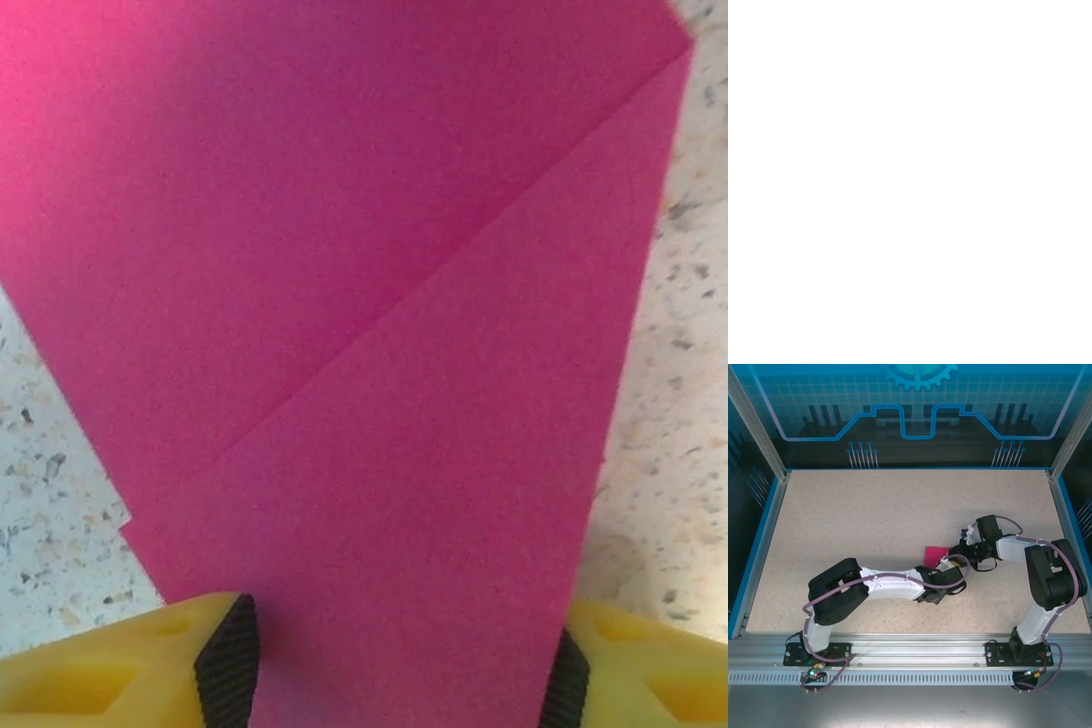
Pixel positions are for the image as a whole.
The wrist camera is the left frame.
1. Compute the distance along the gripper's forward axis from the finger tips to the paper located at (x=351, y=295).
approx. 1.5 centimeters
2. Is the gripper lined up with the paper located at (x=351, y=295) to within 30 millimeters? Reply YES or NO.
NO
